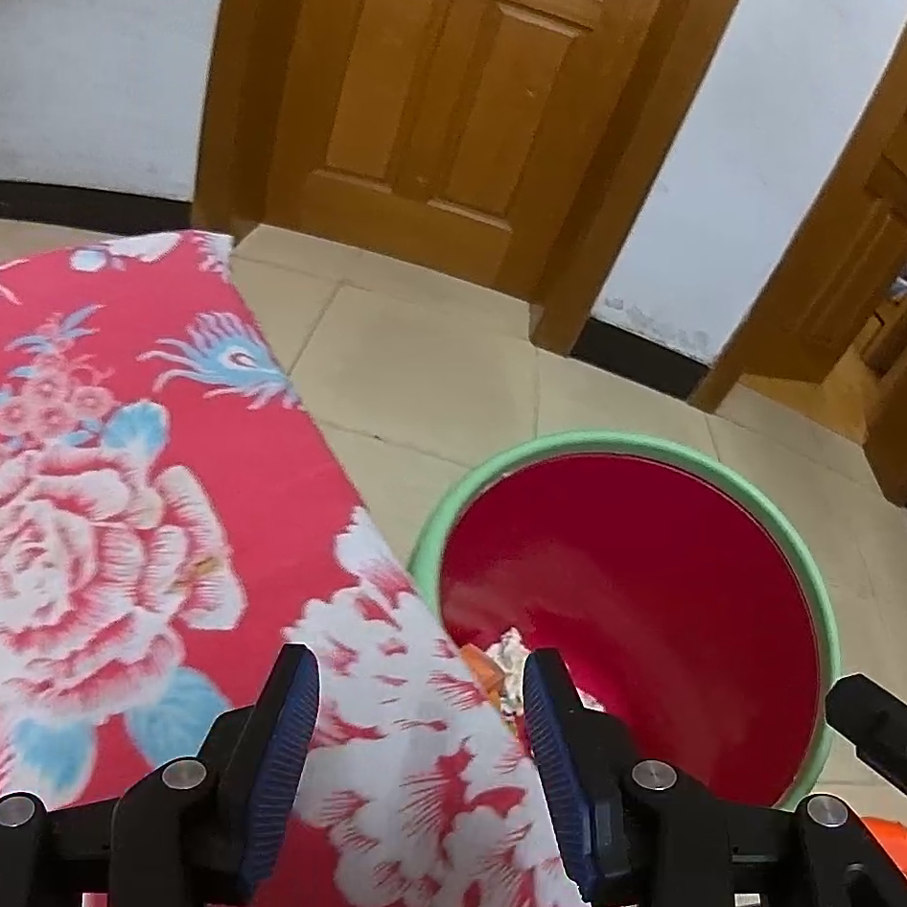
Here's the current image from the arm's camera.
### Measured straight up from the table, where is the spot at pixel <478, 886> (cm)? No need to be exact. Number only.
0

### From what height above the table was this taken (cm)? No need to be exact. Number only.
18

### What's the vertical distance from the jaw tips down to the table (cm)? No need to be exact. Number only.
6

